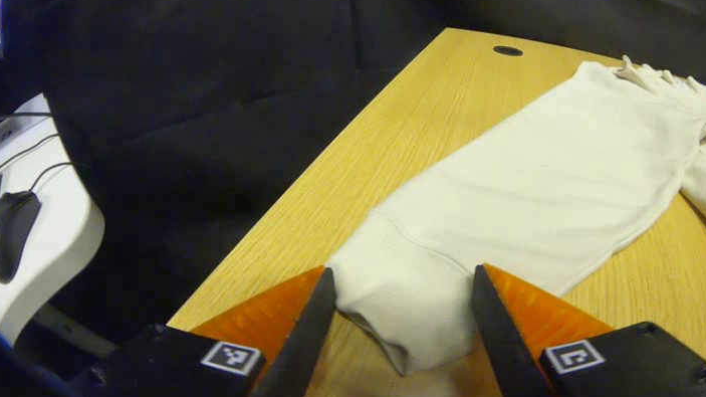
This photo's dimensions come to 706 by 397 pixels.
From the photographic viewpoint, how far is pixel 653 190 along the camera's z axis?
15.5cm

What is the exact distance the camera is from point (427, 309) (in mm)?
131

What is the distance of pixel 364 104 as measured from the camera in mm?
781

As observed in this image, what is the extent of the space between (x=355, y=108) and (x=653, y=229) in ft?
2.37

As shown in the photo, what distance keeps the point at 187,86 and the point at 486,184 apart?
57.1 centimetres

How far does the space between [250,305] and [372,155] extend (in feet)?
0.49

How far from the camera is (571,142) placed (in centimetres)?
20.3

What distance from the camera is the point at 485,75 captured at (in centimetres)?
33.5

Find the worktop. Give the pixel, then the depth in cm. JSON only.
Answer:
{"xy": [412, 118], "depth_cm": 26.4}

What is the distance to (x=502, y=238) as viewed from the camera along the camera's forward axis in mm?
152

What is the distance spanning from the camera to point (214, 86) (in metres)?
0.55

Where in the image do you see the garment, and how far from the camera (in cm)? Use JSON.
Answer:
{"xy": [572, 178], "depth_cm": 17.6}

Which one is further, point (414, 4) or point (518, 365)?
point (414, 4)

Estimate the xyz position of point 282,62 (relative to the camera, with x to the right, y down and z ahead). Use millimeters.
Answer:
(-156, -308, 600)

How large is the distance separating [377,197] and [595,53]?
0.64 m

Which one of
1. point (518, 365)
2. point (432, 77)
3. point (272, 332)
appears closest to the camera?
point (518, 365)

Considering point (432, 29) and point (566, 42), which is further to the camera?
point (432, 29)

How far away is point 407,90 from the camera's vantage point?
1.010 ft

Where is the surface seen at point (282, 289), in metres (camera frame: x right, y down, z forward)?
(-0.029, 0.043, 0.125)
